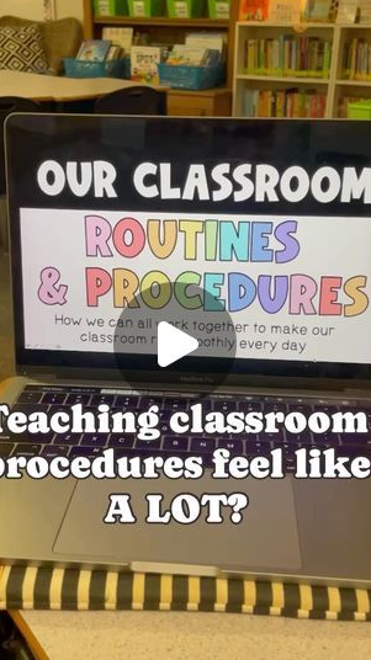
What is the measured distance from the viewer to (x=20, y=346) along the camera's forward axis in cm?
76

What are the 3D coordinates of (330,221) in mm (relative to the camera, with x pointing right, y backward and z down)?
(148, -719, -111)

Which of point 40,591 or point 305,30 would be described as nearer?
point 40,591

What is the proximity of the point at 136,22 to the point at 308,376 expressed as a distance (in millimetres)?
4796

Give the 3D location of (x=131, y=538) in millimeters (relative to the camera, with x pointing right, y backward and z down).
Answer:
(-41, -533, 160)

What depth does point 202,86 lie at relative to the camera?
4541 millimetres

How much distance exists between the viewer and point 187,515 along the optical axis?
557mm

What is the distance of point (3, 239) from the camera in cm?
337

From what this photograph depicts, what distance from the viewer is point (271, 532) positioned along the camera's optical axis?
54 cm

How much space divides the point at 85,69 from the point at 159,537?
4.76 m

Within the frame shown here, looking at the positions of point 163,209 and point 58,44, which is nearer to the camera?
point 163,209

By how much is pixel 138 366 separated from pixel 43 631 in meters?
0.32

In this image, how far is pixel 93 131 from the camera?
72 cm

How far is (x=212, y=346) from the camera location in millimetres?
755

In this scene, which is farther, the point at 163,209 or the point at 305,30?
the point at 305,30

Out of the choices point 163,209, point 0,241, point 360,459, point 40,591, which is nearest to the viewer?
point 40,591

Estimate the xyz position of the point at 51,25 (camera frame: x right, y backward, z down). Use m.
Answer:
(-1.01, -5.32, -2.30)

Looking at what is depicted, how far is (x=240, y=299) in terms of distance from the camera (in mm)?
752

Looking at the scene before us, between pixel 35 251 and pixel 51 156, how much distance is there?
0.10 m

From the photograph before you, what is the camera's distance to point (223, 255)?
74 cm

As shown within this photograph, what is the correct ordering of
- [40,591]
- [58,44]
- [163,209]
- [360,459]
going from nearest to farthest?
[40,591]
[360,459]
[163,209]
[58,44]

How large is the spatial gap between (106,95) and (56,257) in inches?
86.7

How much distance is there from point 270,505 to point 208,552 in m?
0.07
